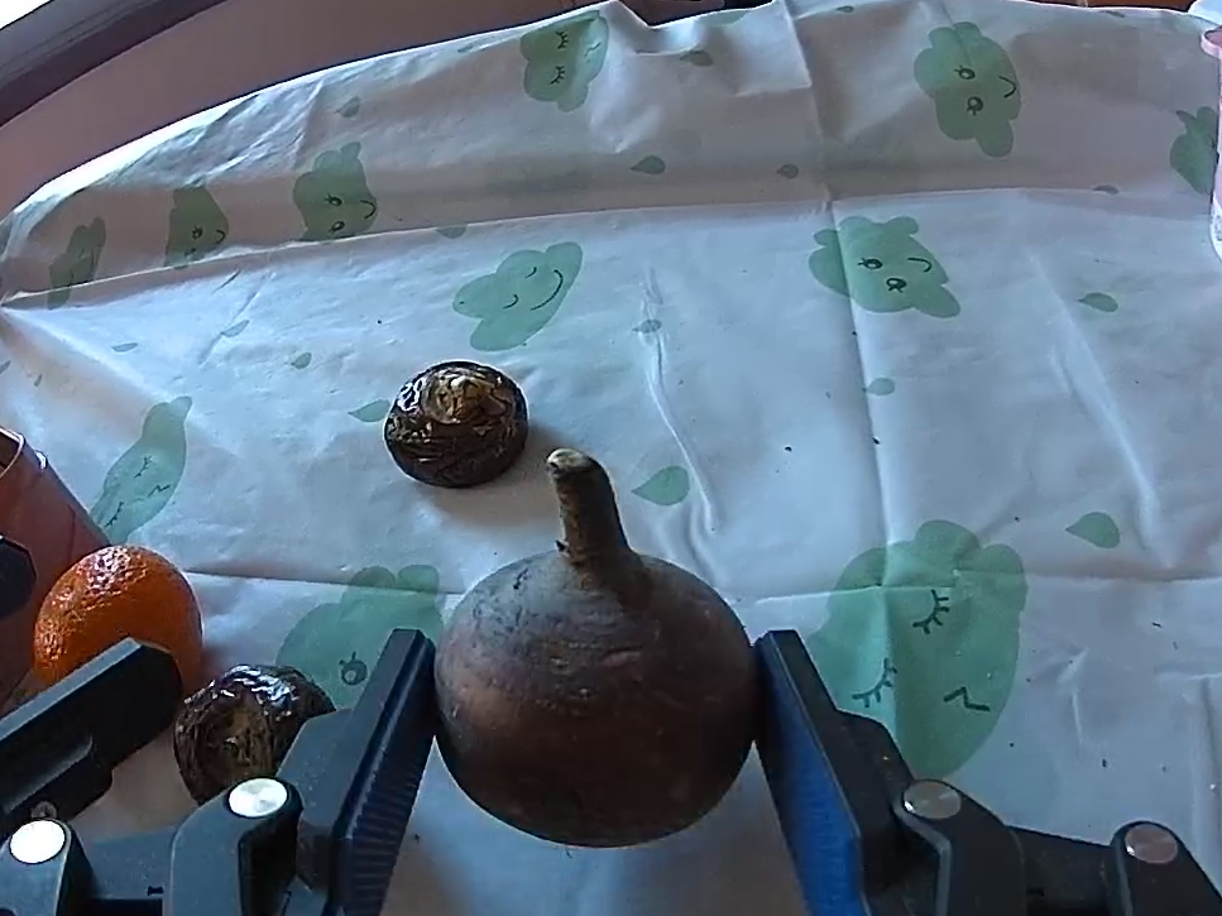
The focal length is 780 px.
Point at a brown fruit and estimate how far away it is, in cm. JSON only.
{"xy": [595, 680], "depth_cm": 9.4}
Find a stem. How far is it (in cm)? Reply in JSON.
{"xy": [589, 514], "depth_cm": 10.2}
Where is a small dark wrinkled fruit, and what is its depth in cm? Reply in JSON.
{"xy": [231, 732], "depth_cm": 13.0}
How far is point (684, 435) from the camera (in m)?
0.20
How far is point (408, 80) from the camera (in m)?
0.34
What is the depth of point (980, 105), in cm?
25.8
